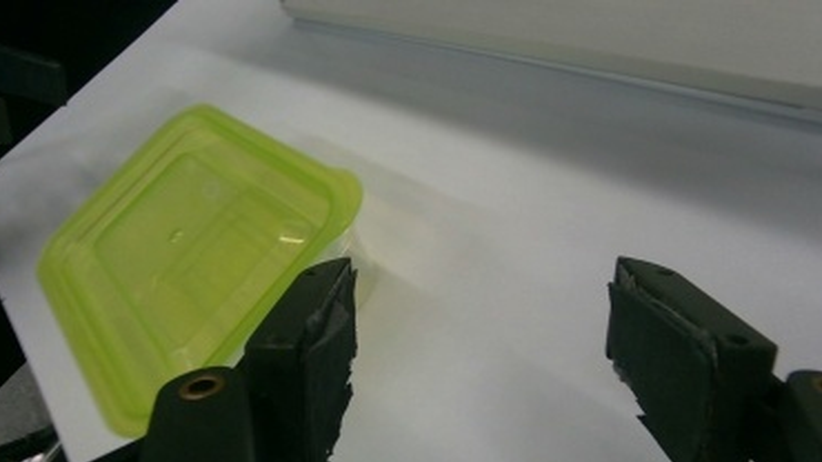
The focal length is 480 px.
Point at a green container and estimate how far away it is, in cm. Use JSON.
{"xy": [172, 260], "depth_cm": 20.3}
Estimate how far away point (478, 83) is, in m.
0.24
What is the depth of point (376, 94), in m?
0.27
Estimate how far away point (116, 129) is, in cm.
37.7
